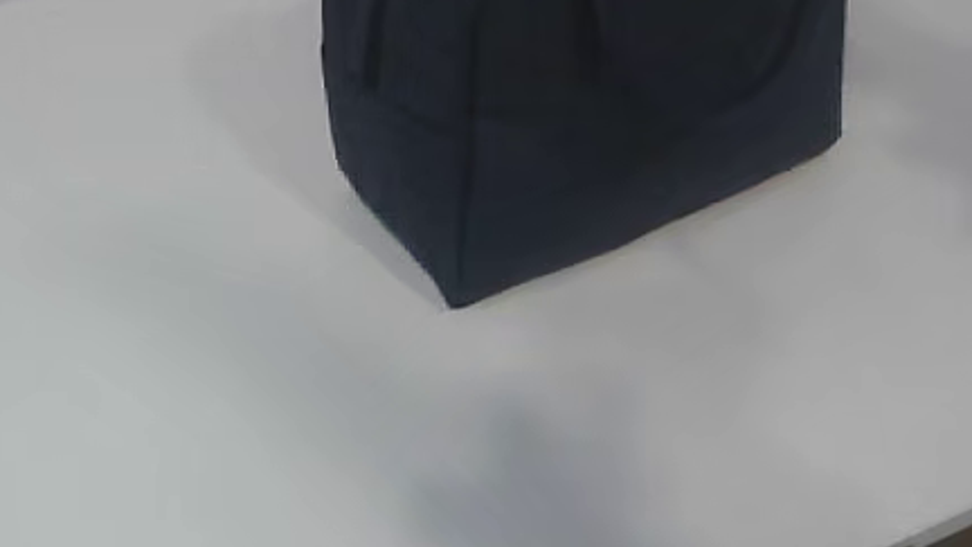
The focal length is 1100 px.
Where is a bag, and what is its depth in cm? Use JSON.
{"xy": [574, 57], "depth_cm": 43.4}
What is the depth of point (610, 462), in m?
0.452
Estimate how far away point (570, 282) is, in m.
0.522
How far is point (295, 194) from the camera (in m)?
0.565
